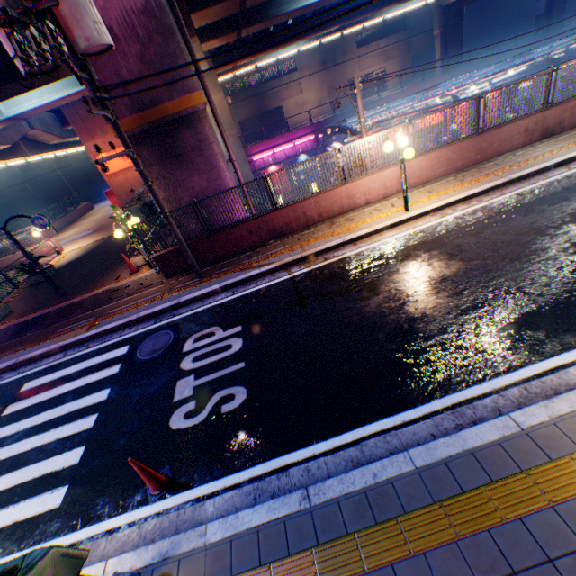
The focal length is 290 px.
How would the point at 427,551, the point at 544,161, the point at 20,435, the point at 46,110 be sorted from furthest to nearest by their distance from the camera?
the point at 46,110 → the point at 544,161 → the point at 20,435 → the point at 427,551

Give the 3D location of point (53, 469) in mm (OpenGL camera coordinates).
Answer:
(-4458, -3449, -5477)

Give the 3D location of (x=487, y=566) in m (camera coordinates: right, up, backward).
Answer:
(1.88, -2.63, -2.72)

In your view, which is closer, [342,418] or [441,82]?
[342,418]

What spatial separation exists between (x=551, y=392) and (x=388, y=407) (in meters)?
2.15

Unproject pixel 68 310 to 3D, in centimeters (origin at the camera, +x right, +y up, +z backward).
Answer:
(-831, -84, -1092)

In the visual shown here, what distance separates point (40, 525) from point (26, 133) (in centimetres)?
2656

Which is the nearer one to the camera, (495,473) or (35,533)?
(495,473)

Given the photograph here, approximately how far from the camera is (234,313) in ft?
26.0

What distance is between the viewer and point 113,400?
653cm

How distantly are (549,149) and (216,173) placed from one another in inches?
458

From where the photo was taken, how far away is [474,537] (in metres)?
2.90

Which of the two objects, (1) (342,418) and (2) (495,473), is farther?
(1) (342,418)

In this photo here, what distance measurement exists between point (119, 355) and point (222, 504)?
555 centimetres

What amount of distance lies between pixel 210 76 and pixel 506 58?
30407mm

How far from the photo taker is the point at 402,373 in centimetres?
488

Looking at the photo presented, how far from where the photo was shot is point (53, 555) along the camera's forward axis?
133 centimetres

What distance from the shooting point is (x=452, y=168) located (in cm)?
1050

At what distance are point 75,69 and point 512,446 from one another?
10243 millimetres

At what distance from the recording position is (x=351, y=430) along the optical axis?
171 inches

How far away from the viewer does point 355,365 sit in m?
5.30

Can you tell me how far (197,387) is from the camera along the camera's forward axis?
6.07 meters

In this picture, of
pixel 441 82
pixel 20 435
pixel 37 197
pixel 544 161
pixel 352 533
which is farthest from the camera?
pixel 37 197
